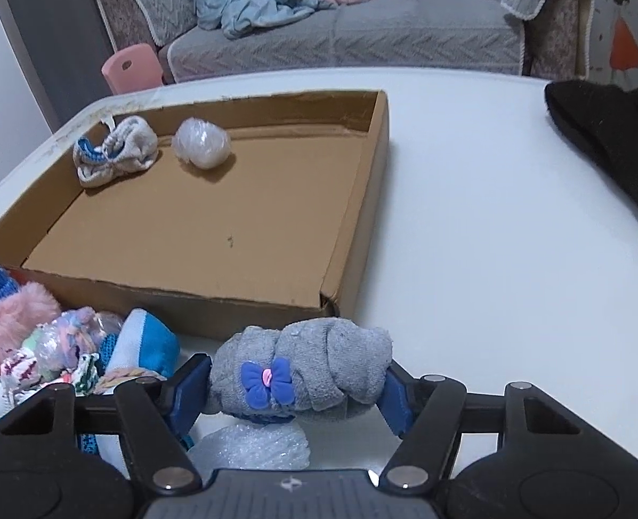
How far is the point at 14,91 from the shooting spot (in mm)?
1086

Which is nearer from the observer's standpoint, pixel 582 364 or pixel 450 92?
pixel 582 364

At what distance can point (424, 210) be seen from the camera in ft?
0.906

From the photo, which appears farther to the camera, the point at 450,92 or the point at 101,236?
the point at 450,92

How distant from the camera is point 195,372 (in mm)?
115

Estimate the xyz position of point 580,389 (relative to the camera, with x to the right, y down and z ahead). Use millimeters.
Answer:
(138, 65, 167)

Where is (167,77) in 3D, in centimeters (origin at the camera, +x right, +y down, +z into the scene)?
(-52.4, -65.2, 123.0)

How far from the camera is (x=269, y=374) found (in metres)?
0.124

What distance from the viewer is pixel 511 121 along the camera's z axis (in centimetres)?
35.4

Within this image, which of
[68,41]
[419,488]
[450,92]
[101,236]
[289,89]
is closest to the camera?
[419,488]

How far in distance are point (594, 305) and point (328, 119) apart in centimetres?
26.5

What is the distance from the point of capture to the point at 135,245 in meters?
0.289

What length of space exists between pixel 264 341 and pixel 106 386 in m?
0.086

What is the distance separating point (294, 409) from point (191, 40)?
55.44 inches

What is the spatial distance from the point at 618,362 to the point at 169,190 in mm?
364

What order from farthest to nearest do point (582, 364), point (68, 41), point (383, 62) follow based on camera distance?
point (68, 41) > point (383, 62) > point (582, 364)

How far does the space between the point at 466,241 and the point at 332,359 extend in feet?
0.540

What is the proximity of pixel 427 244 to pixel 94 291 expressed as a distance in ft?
0.689

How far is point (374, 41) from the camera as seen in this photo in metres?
1.022

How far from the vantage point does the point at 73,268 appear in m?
0.284

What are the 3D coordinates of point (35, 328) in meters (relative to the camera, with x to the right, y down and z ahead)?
(-0.179, 0.043, 0.203)

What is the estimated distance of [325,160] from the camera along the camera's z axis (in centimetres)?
32.7

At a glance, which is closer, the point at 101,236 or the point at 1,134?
the point at 101,236
